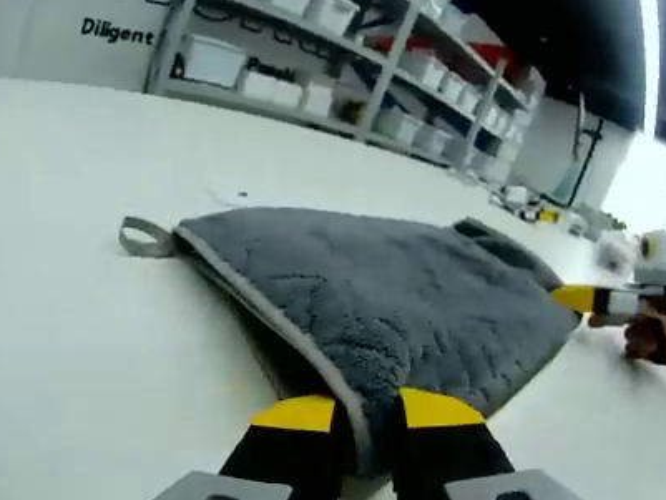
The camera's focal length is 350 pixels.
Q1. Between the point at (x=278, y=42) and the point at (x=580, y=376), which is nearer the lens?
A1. the point at (x=580, y=376)

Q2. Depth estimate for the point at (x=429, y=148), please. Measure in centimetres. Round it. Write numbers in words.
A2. three hundred thirty-one centimetres

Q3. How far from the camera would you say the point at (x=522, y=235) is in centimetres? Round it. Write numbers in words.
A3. seventy-four centimetres

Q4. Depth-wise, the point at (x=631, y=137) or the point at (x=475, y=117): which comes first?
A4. the point at (x=475, y=117)

